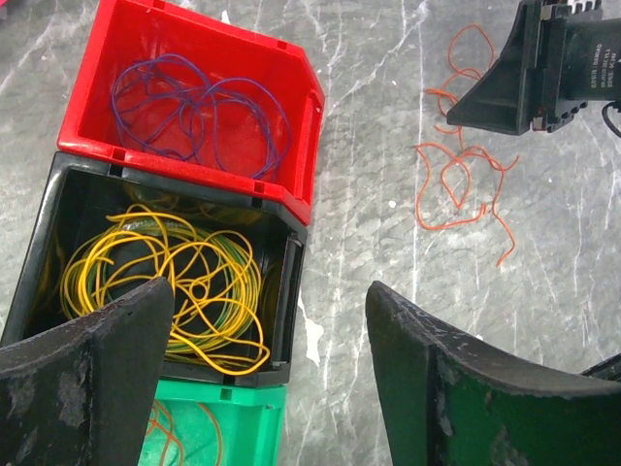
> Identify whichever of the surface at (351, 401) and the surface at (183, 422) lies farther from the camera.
I'd go with the surface at (351, 401).
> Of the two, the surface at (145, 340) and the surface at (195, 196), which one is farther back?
The surface at (195, 196) is the more distant one.
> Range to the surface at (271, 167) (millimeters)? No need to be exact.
364 millimeters, roughly.
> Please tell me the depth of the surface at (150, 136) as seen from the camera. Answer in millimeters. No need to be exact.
Somewhere near 330 millimeters.
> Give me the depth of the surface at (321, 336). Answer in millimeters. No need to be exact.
360 millimeters, roughly.
